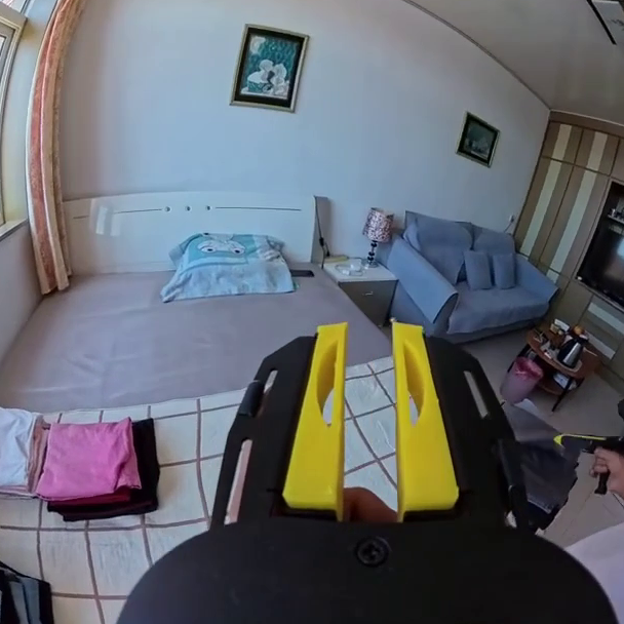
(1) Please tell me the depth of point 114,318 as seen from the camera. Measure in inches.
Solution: 80.9 in, roughly.
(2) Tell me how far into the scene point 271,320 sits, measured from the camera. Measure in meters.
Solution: Depth: 2.251 m.
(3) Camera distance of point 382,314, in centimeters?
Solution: Roughly 387.7 cm from the viewpoint.
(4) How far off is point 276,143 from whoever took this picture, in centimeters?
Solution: 286.9 cm or so.
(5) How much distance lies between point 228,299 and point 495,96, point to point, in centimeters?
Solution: I get 501.4 cm.
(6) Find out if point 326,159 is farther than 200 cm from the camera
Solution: yes
